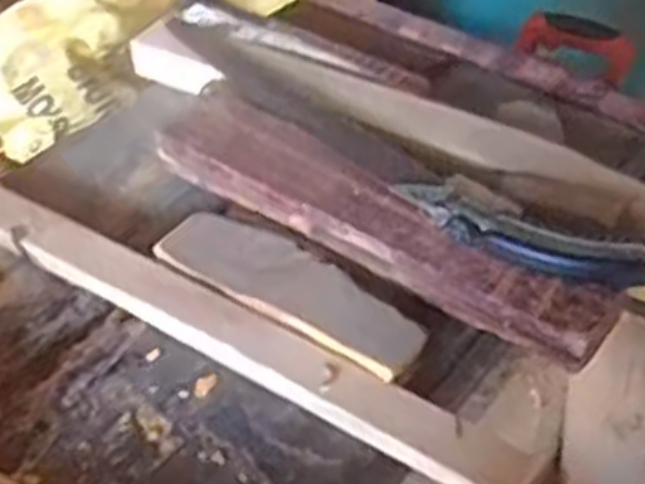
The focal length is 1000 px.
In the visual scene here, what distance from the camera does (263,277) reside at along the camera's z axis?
2.255ft

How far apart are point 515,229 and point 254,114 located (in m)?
0.24

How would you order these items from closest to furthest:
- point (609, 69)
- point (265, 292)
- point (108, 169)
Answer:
point (265, 292)
point (108, 169)
point (609, 69)

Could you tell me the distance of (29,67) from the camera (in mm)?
1422

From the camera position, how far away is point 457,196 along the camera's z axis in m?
0.71

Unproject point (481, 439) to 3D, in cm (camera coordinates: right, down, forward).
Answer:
(9.5, 11.7, 59.3)

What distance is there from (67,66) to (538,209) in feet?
2.93

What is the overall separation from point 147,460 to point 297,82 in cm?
35.3

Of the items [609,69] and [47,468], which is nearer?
[47,468]

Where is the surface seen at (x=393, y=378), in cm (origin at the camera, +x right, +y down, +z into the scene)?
(4.5, 8.4, 62.1)

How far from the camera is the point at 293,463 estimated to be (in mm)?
612

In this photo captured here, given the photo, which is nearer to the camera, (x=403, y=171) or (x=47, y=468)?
(x=47, y=468)

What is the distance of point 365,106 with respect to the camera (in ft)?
2.68

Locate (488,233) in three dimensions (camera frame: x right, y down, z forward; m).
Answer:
(0.114, -0.006, 0.673)

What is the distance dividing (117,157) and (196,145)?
0.343 ft

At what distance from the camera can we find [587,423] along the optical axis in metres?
0.87

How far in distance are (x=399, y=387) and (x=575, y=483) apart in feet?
1.18

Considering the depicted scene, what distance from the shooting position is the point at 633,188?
2.366 feet

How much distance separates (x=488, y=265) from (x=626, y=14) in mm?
1381

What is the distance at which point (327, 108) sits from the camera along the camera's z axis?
0.81 m

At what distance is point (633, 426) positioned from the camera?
0.82 meters

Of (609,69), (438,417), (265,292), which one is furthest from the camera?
(609,69)
